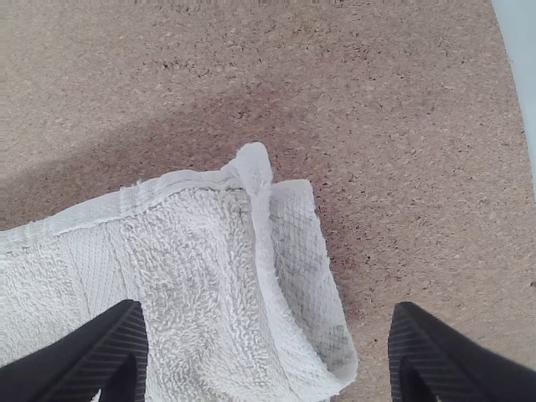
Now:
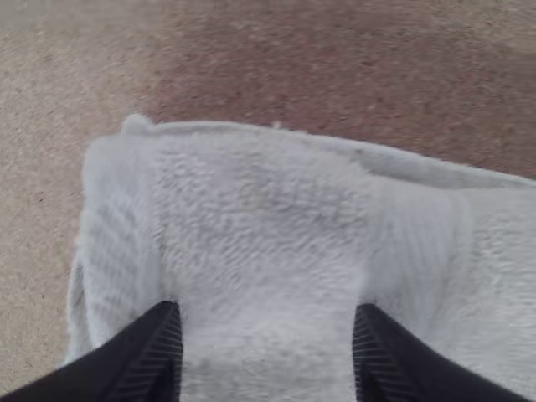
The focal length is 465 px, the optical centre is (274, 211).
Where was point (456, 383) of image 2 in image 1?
on the gripper
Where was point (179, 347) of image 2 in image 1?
on the gripper
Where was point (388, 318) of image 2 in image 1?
on the gripper
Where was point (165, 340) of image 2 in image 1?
on the gripper
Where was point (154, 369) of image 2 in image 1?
on the gripper
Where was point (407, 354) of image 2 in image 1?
on the gripper
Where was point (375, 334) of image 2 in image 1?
on the gripper
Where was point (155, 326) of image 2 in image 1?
on the gripper
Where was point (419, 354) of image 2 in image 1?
on the gripper
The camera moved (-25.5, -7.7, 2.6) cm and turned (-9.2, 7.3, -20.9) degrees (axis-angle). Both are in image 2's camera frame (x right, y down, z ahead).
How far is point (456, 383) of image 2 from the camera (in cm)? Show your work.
Match in image 1: it moves with the camera, so can't triangulate
Estimated depth ≈ 5.4 cm
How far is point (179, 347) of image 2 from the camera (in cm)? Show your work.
Match in image 1: it moves with the camera, so can't triangulate
Estimated depth ≈ 10.1 cm
